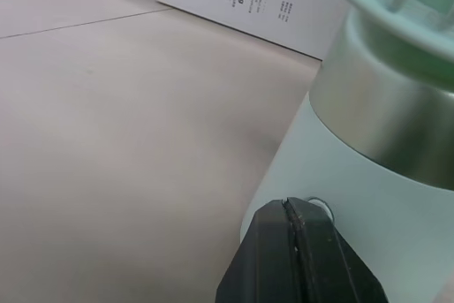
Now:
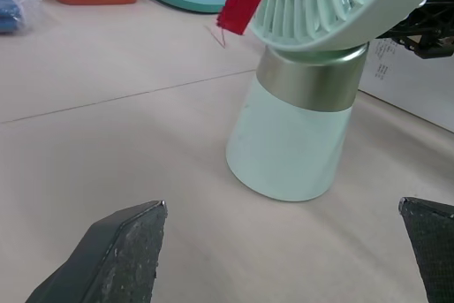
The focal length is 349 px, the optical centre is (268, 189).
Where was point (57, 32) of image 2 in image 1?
out of view
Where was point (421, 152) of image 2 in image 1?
hidden
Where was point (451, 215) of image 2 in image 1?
on the gripper
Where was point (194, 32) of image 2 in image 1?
out of view
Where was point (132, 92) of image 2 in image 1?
out of view
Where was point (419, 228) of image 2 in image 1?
on the gripper
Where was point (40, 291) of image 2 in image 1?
on the gripper
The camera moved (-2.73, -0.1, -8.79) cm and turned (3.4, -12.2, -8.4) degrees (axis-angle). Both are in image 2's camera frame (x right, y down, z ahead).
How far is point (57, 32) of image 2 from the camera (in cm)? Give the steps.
In image 1: out of view, so can't triangulate
Depth by eye ≈ 32.6 cm
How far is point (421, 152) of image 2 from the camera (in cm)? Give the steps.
In image 1: hidden, so can't triangulate
Depth by eye ≈ 32.1 cm
